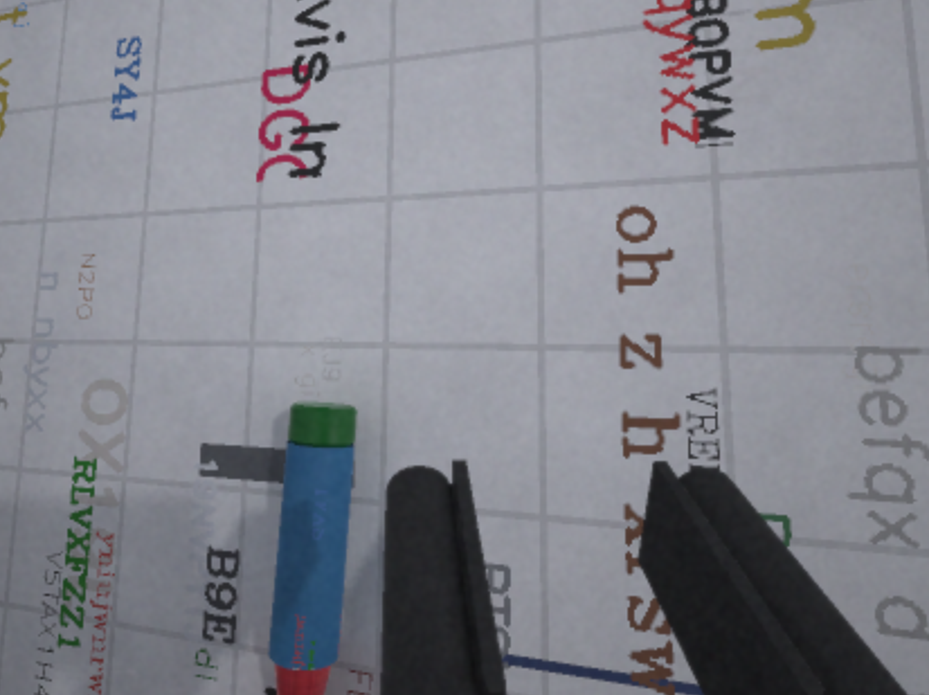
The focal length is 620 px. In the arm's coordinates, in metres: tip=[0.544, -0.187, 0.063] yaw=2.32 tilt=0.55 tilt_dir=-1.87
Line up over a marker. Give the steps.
Marker: at (309, 574)
Where the gripper would land: (568, 450)
Offset right in the picture: about -0.064 m
Offset up in the picture: about -0.032 m
Picture right, in the arm's axes = (cos(yaw), sin(yaw)) = (cos(2.32), sin(2.32)) = (-0.681, 0.732)
Picture up, in the arm's axes = (-sin(yaw), cos(yaw)) = (-0.732, -0.681)
Move = offset right * picture right + offset up * picture up = -0.064 * (-0.681, 0.732) + (-0.032) * (-0.732, -0.681) = (0.067, -0.025) m
Goal = tip + move = (0.544, -0.187) + (0.067, -0.025) = (0.611, -0.212) m
Distance to move = sqrt(0.067^2 + (-0.025)^2) = 0.072 m
Lined up already (within 0.02 m)? 0.072 >= 0.02, so no
